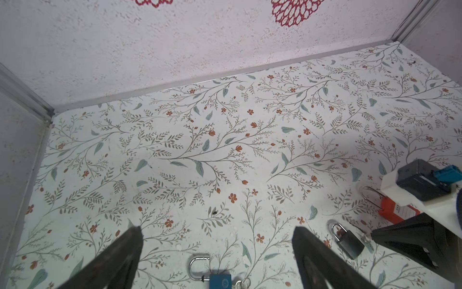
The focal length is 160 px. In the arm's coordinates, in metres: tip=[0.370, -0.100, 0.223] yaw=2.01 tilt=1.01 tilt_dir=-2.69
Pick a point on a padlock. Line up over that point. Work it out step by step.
Padlock: at (350, 244)
Where the gripper would land: (218, 243)
Error right in the image: about 0.222 m
Error up in the image: about -0.004 m
Image right, in the arm's axes = (cos(yaw), sin(yaw)) = (cos(2.01), sin(2.01)) = (-0.425, 0.905)
Image up, in the arm's axes = (-sin(yaw), cos(yaw)) = (-0.905, -0.425)
Move = error right * image right + error up * image up = 0.222 * (-0.425, 0.905) + (-0.004) * (-0.905, -0.425) = (-0.091, 0.203) m
Target = tip + move = (0.370, -0.100) + (-0.091, 0.203) = (0.279, 0.103) m
Length of the move = sqrt((-0.091)^2 + 0.203^2) = 0.222 m
Lined up to begin with (within 0.02 m)? 0.222 >= 0.02, so no
